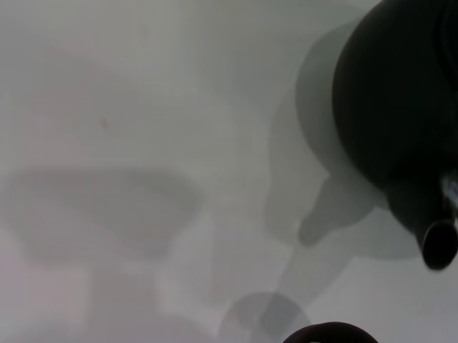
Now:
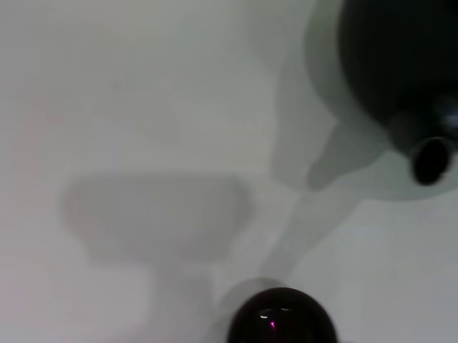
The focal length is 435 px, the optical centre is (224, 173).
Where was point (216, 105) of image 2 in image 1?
[206, 152]
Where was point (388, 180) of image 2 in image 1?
[377, 237]
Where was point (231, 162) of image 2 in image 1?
[221, 213]
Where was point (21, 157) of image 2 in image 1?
out of view
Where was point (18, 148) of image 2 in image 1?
out of view
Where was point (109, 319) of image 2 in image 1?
out of view
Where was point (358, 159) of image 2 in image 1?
[349, 215]
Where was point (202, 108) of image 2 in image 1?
[192, 155]
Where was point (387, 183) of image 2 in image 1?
[376, 240]
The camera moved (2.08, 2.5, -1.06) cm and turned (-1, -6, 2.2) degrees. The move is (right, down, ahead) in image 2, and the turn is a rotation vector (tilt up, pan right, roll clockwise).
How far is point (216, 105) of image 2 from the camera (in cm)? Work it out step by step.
In image 1: (206, 152)
Lens distortion: small
Corrected for the turn = (206, 152) rotated by (1, 6, -2.2) degrees = (251, 144)
Parallax in y = 144 - 105 = 39 px
Pixels from centre = 144 - 173 = -29 px
Depth = (focal length * move down - pixels from centre * move ahead) / parallax = (435 * 2.5 - (-29) * (-1.06)) / 39 = (1087.5 - 30.74) / 39 = 1056.76 / 39 = 27.1 cm
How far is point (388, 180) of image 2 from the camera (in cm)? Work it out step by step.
In image 1: (377, 237)
Lens distortion: small
Corrected for the turn = (377, 237) rotated by (1, 6, -2.2) degrees = (432, 225)
Parallax in y = 225 - 180 = 45 px
Pixels from centre = 225 - 173 = 52 px
Depth = (focal length * move down - pixels from centre * move ahead) / parallax = (435 * 2.5 - 52 * (-1.06)) / 45 = (1087.5 - (-55.12)) / 45 = 1142.62 / 45 = 25.4 cm
